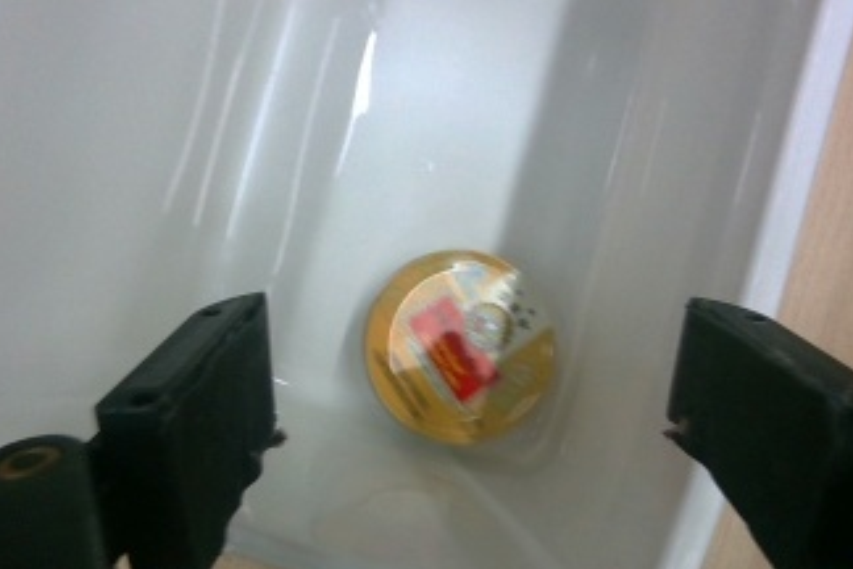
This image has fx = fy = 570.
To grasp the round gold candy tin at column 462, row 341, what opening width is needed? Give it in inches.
3.0 inches.
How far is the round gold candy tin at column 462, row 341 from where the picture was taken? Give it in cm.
23.2 centimetres.
